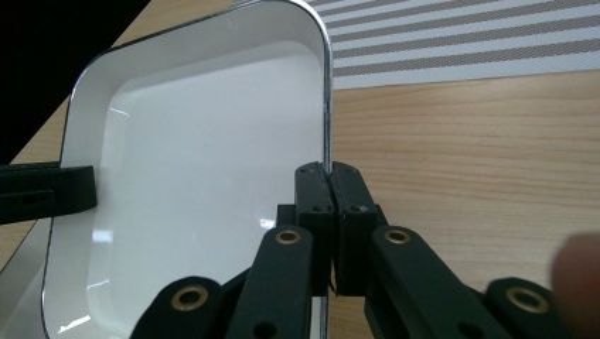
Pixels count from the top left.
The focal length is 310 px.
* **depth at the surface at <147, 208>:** 16.9 cm.
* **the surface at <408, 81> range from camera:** 21.2 cm.
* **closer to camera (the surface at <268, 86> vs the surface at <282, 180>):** The surface at <282, 180>.
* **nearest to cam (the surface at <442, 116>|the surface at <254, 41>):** The surface at <254, 41>.
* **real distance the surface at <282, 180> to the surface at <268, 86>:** 5.0 cm.
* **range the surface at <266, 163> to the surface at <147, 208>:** 8.0 cm.
